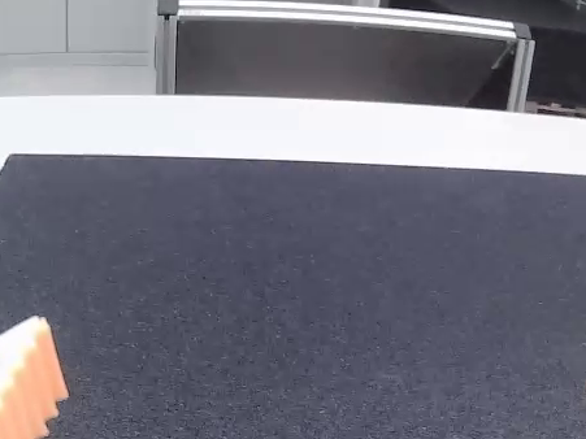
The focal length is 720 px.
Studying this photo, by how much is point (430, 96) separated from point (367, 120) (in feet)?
1.813

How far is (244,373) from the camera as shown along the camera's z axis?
0.537 meters

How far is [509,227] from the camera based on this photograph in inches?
30.52

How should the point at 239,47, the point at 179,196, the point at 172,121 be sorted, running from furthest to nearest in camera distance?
the point at 239,47
the point at 172,121
the point at 179,196

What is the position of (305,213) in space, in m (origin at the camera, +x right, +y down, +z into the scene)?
(0.014, -0.006, 0.761)

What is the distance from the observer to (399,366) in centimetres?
55.8

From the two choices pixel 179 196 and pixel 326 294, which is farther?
pixel 179 196

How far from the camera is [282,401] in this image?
1.682 feet

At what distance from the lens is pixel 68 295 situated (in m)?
0.598

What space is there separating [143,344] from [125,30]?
119.79 inches

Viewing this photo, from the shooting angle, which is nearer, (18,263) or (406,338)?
(406,338)

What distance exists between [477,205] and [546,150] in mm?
267

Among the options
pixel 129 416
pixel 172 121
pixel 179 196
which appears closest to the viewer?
pixel 129 416

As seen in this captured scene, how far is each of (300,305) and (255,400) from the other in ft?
0.414

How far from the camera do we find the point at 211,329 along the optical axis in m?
0.581

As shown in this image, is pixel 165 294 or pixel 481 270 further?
pixel 481 270

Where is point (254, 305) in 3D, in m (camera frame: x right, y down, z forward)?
(-0.034, 0.074, 0.613)

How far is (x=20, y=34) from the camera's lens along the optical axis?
3256 mm

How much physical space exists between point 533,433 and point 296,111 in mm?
654

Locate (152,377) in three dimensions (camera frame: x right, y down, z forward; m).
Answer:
(-0.107, 0.119, 0.522)

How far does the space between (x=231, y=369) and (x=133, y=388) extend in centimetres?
8.0

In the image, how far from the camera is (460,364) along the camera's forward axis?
564 mm

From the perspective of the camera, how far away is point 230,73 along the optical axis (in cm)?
143.4
